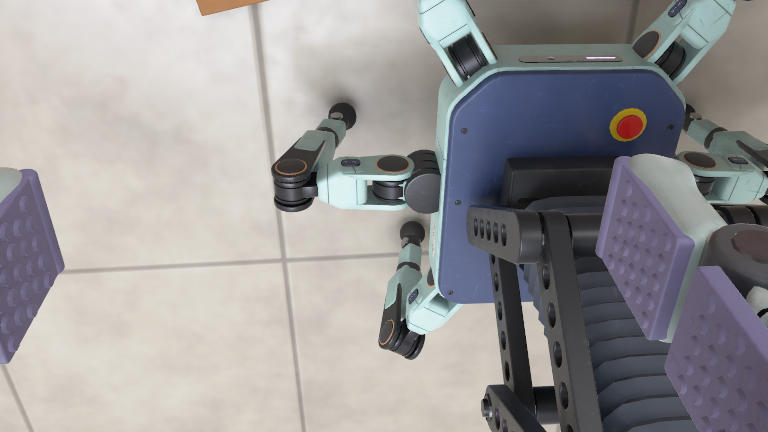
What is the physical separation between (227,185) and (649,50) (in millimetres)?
733

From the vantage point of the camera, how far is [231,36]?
3.697ft

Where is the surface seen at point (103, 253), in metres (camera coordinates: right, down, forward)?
(-0.524, 0.070, 1.340)

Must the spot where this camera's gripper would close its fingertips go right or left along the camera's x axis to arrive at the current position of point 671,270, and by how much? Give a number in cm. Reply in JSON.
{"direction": "right", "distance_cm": 5.6}

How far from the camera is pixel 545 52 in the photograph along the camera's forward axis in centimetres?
92.9

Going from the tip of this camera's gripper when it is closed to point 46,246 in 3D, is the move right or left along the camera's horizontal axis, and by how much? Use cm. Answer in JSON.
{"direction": "left", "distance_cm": 5.3}

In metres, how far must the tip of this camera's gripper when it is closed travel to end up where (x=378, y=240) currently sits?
1.228

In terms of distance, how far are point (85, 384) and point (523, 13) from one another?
3.803 feet

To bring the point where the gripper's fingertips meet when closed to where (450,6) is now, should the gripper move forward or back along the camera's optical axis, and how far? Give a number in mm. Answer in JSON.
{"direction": "forward", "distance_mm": 723}

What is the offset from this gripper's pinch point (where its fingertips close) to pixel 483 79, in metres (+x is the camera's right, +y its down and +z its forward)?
(0.133, -0.168, 0.751)

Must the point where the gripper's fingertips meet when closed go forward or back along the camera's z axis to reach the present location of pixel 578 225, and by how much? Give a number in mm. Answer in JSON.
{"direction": "forward", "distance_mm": 545}

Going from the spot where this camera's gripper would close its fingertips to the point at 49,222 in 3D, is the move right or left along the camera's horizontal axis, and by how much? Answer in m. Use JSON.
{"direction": "left", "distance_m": 0.053}

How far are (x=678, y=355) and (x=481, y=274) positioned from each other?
943mm

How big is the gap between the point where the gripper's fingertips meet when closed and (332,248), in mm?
1235

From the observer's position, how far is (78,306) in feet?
4.614

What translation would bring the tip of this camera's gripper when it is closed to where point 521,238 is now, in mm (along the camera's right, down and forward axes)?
(139, 23, 535)

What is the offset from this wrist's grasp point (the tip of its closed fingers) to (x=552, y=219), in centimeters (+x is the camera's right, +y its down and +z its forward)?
(17.0, 0.5, 54.3)

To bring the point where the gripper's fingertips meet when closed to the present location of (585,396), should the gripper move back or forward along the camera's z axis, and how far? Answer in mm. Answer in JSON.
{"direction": "forward", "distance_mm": 473}

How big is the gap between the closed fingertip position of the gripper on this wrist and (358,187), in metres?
0.854

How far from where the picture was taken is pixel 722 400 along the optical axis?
102 mm
